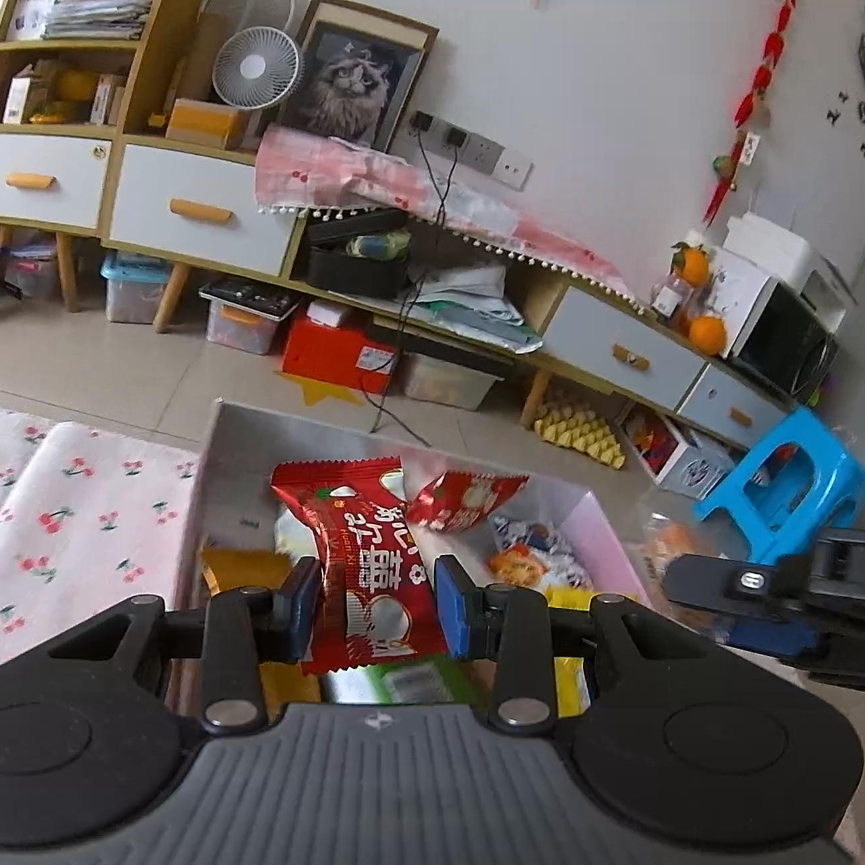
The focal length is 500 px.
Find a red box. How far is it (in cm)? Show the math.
Position in the image: (338, 350)
Opposite edges: (285, 343), (393, 370)
Size in the image = sqrt((393 - 285)^2 + (370 - 343)^2) = 111 px
Actual size ≈ 23.1 cm
Distance = focal length * actual size / size in the image = 500 * 23.1 / 111 = 104.1 cm
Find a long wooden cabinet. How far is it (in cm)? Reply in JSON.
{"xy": [195, 207], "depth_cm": 78.3}
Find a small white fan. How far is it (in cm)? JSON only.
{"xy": [256, 68], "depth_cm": 73.0}
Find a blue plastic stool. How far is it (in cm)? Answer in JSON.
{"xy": [780, 486], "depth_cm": 118.2}
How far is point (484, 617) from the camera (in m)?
0.10
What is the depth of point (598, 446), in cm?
120.5
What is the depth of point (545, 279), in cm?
98.7
